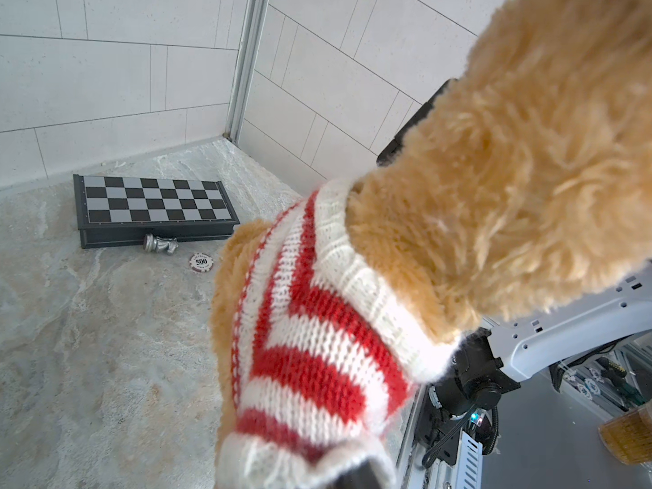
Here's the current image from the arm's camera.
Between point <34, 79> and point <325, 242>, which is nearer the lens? point <325, 242>
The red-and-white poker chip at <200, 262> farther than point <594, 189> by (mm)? 457 mm
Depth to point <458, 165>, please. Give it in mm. 84 mm
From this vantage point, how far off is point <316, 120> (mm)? 789 mm
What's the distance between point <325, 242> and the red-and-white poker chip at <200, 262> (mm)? 489 mm
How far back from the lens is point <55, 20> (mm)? 448 mm
